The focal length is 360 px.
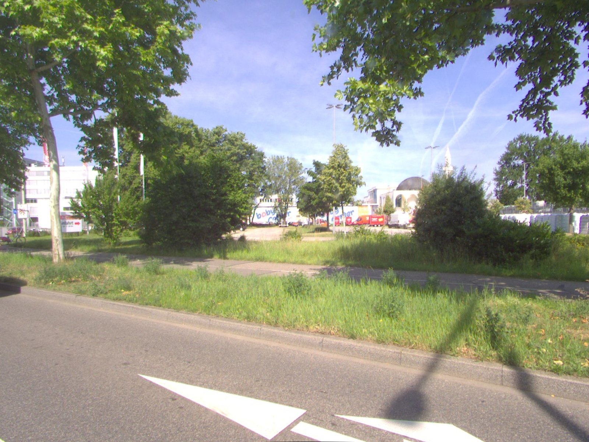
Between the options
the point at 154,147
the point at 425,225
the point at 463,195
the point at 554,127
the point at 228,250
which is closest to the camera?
the point at 554,127

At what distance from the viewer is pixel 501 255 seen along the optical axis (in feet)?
37.1

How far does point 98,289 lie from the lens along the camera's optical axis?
7.74 meters

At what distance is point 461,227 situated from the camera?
41.2ft

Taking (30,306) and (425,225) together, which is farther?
(425,225)

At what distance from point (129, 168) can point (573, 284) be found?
60875mm

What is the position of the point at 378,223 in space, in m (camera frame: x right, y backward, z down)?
(18.30, -78.10, 0.47)

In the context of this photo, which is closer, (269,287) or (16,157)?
(269,287)

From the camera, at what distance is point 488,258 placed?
11.9 meters

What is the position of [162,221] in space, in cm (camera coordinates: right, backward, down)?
(-779, -2167, 1)

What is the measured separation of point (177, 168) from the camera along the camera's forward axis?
14.8m

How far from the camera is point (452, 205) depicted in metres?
12.7

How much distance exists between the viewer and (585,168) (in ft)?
84.0

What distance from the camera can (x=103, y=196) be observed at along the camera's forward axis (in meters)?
24.6

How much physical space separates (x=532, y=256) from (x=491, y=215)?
1826 millimetres

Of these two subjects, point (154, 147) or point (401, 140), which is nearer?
point (401, 140)

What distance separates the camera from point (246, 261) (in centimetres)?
1542

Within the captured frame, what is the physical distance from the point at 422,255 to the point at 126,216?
20.2 m

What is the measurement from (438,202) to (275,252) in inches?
272

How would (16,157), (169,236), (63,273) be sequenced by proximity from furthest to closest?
1. (16,157)
2. (169,236)
3. (63,273)

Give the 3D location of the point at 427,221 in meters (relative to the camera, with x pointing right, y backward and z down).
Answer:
(4.80, -12.86, 0.03)

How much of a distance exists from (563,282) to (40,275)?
1356 cm

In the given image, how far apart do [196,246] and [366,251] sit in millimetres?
9379
